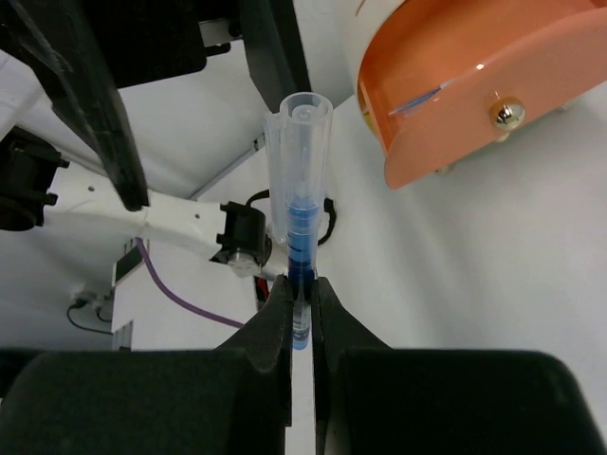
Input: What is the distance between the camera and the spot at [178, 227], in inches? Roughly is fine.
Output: 18 inches
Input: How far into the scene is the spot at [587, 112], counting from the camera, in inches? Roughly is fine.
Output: 17 inches
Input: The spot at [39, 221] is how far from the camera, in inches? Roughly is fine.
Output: 15 inches
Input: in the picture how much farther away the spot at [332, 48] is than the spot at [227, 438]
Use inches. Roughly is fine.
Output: 26 inches
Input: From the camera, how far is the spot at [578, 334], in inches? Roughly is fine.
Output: 14 inches
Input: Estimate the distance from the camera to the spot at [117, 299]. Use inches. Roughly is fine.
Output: 37 inches
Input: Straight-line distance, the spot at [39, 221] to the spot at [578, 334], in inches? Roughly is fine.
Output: 22 inches
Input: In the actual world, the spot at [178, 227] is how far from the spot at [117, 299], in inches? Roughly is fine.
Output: 25 inches
